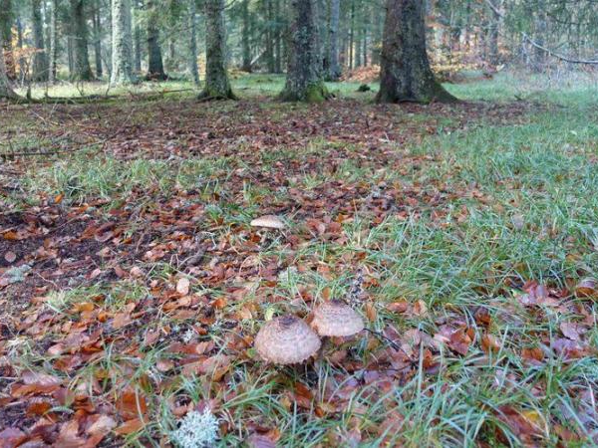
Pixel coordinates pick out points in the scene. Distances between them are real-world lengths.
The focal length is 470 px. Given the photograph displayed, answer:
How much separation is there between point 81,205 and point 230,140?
2479 millimetres

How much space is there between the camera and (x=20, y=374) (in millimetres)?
2000

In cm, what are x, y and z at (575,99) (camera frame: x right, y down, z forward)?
(633, -286, 1073)

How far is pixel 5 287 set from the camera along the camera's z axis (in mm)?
2788

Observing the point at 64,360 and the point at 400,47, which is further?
the point at 400,47

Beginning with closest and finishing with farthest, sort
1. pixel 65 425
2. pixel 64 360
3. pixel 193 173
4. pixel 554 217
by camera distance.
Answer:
pixel 65 425
pixel 64 360
pixel 554 217
pixel 193 173

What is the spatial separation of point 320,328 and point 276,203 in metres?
2.12

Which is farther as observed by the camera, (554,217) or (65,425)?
(554,217)

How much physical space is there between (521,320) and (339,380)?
0.91 meters

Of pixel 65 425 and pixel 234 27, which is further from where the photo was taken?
pixel 234 27

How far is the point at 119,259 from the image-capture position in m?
3.06

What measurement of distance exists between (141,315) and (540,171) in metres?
3.53

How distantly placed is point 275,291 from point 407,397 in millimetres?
975

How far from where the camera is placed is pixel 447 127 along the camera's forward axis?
6887mm

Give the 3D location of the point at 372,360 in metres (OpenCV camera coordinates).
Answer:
(0.30, 0.57, 1.96)

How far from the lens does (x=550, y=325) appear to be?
6.70 ft

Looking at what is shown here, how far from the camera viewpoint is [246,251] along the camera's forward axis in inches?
120

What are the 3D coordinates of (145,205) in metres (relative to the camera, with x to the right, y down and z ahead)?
(-1.24, -0.15, 3.83)

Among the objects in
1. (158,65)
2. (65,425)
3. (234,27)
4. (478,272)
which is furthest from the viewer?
(234,27)

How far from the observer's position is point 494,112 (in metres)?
8.87

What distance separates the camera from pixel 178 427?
1691 mm

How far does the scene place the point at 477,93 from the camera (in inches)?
526

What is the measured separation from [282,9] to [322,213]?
25.2 metres
